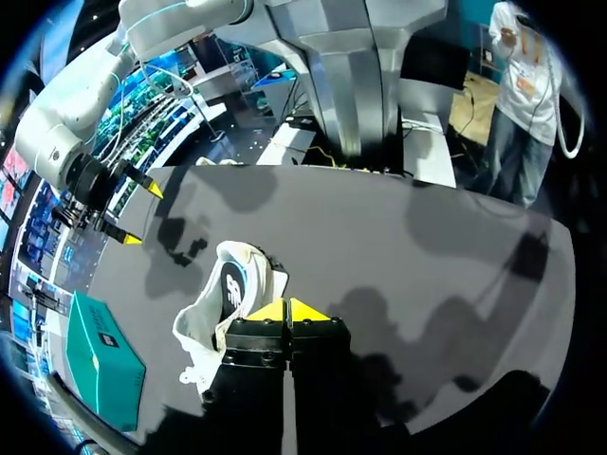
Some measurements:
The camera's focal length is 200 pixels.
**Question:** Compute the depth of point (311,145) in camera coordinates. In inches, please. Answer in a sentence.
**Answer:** In camera coordinates, point (311,145) has a depth of 33.0 in.

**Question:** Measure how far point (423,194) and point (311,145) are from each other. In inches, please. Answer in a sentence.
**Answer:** distance from point (423,194) to point (311,145) is roughly 24.1 in

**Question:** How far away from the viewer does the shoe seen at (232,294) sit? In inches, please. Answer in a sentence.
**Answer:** Relative to the camera, the shoe seen at (232,294) sits at a depth of 10.7 in.

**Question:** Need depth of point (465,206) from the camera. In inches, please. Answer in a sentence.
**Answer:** Point (465,206) lies at roughly 11.5 in from the camera.

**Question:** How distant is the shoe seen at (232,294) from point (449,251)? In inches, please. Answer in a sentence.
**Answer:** The vector from point (449,251) to the shoe seen at (232,294) has a length of 14.1 in.

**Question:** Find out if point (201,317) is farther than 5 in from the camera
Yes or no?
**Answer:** yes

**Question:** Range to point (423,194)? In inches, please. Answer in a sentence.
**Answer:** From where the picture was taken, point (423,194) is about 13.1 in away.

